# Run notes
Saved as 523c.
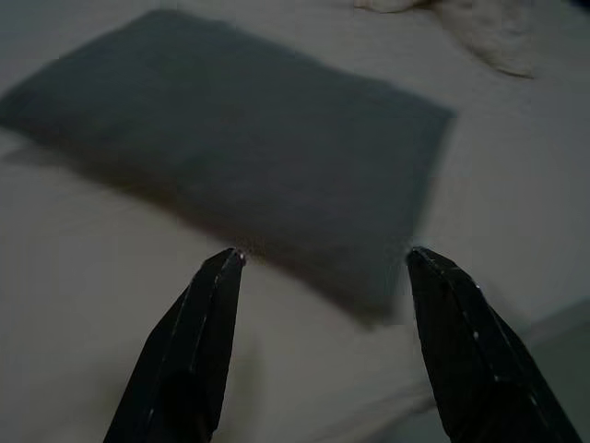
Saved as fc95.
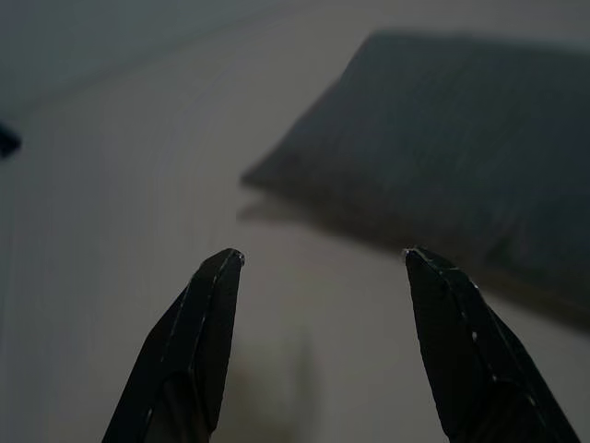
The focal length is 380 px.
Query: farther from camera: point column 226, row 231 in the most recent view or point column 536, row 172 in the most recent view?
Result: point column 226, row 231 in the most recent view
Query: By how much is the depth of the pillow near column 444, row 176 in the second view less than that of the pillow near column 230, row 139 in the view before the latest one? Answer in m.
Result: 0.06 m
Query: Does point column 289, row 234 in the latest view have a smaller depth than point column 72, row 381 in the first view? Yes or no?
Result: no
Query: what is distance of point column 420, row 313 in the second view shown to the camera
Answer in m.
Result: 0.10 m
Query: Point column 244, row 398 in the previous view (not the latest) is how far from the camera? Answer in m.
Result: 0.30 m
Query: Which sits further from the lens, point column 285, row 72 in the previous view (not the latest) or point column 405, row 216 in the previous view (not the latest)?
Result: point column 285, row 72 in the previous view (not the latest)
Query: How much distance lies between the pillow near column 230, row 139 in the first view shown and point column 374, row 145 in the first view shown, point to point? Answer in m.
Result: 0.12 m
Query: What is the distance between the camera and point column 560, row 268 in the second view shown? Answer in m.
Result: 0.23 m
